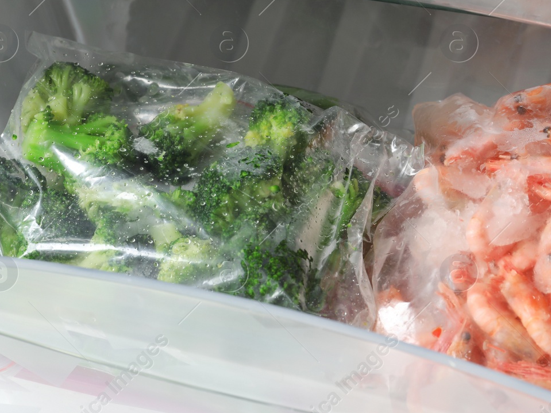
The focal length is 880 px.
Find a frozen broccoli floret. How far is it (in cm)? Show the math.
Position in the image: (77, 142)
Endpoints: (22, 142), (132, 142)
Size in the image = 132 - 22 = 110 px
Real size ≈ 6.0 cm
Depth = focal length * real size / size in the image = 880 * 6.0 / 110 = 48.0 cm
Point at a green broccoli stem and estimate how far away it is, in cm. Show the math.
Position in the image: (69, 134)
Endpoints: (27, 138), (116, 120)
Size in the image = sqrt((116 - 27)^2 + (138 - 120)^2) = 91 px
Real size ≈ 5.0 cm
Depth = focal length * real size / size in the image = 880 * 5.0 / 91 = 48.4 cm
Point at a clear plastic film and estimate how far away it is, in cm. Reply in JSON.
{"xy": [183, 181], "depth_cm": 47.4}
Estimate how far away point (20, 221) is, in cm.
47.4
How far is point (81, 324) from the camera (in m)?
0.40
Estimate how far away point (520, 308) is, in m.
0.43
